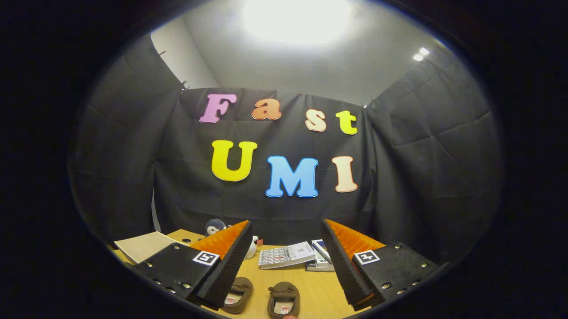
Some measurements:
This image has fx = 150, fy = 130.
Range to the small plush toy at <215, 227>? Tell me briefly.
Answer:
The small plush toy at <215, 227> sits about 52.2 centimeters away.
What is the depth value of the open booklet at <286, 255>? Tell me briefly.
Answer:
The camera is 50.1 centimeters from the open booklet at <286, 255>.
Which has the lower depth value, the point at <191, 198> or the point at <372, 106>? Tell me briefly.
Answer:
It looks like the point at <191, 198> is nearer.
Guess how far the point at <409, 187> is from the lens. Tell me briefly.
Answer:
It's 64.5 centimeters away.
please estimate depth for the point at <305, 182>
Tell me briefly.
Answer:
Roughly 99.0 centimeters from the viewpoint.
How far is the point at <285, 176> from me, looking through this camera? Tell me briefly.
Answer:
It's 98.3 centimeters away.
Depth-wise, which is further back, the point at <361, 208> or the point at <214, 72>? Tell me briefly.
Answer:
The point at <214, 72> is further.
